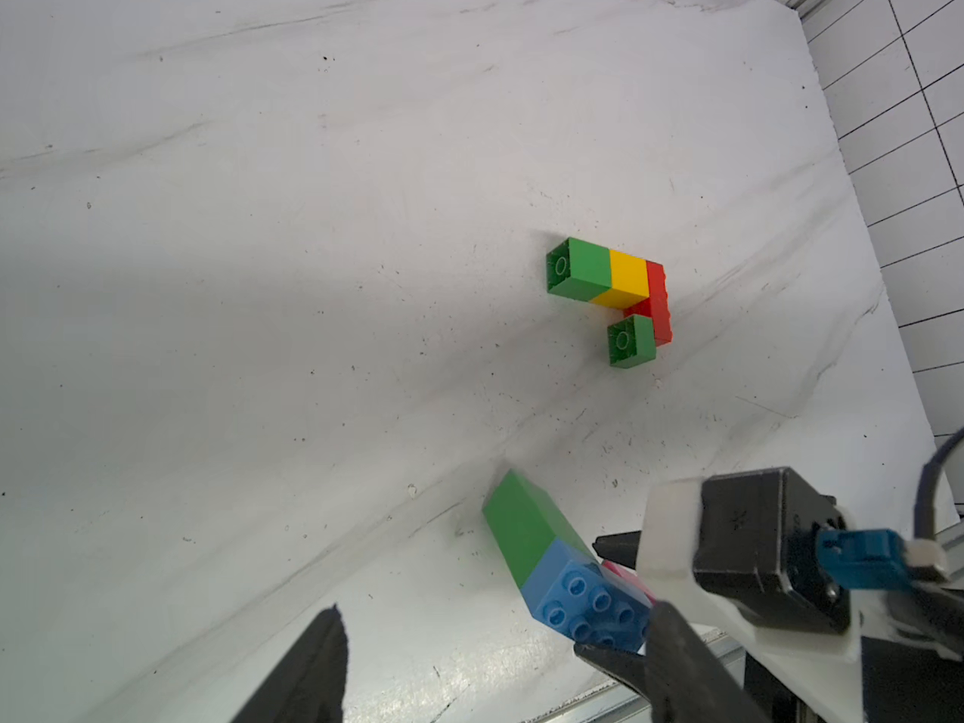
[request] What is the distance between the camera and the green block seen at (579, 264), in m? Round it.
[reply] Estimated at 0.38m.
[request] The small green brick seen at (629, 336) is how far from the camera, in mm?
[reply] I'd estimate 394mm.
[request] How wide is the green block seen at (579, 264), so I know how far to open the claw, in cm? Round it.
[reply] 5cm
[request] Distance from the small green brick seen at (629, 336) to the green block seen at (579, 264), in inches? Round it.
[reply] approx 3in
